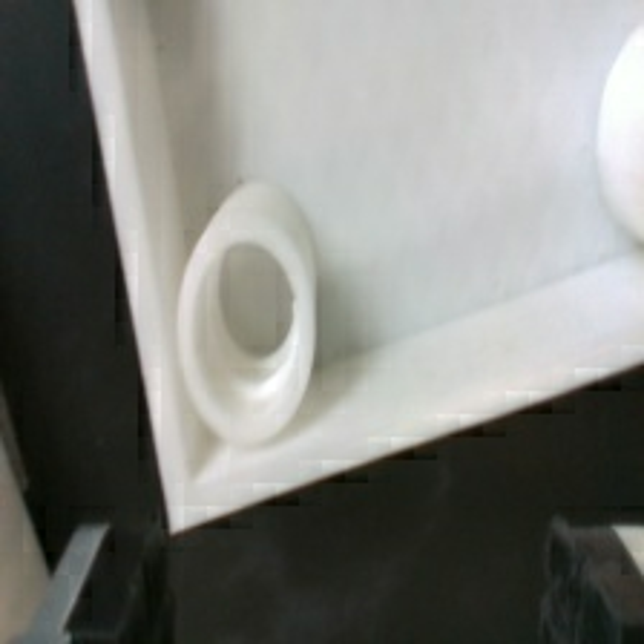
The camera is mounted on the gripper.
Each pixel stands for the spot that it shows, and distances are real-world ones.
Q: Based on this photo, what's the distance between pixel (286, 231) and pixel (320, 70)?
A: 3.3 centimetres
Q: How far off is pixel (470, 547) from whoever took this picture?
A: 15.4 centimetres
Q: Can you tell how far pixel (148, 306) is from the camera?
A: 10.4 centimetres
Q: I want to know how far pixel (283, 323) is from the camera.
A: 13.0 centimetres
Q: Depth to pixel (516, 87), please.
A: 12.5 centimetres
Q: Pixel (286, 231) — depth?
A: 10.5 centimetres
